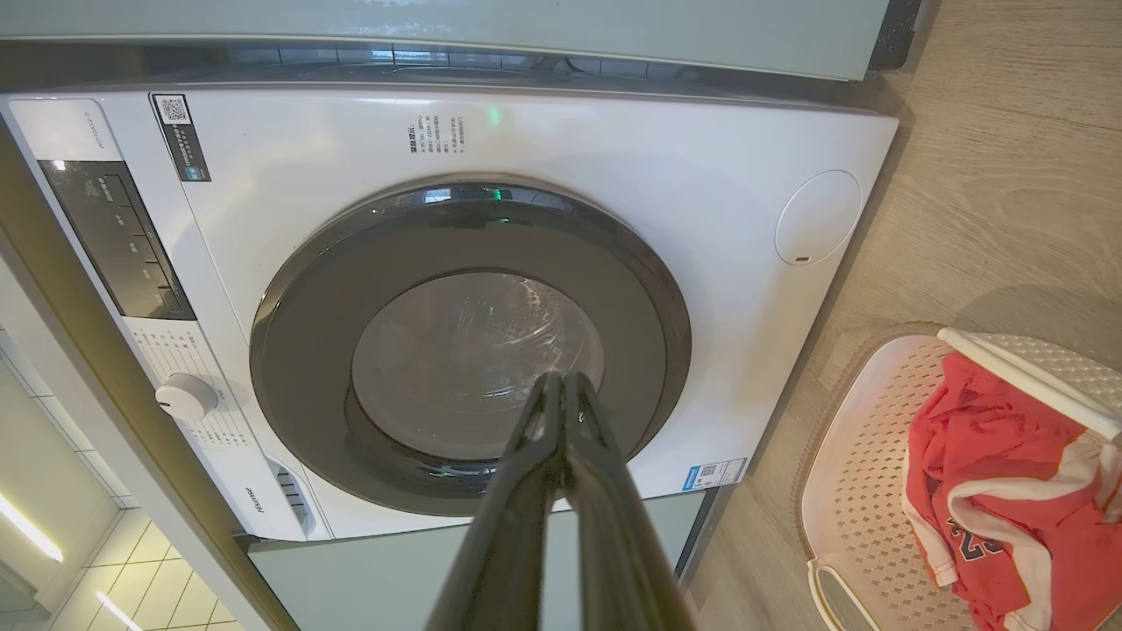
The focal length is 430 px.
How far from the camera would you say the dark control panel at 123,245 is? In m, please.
0.396 metres
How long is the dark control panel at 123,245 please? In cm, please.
15.9 centimetres
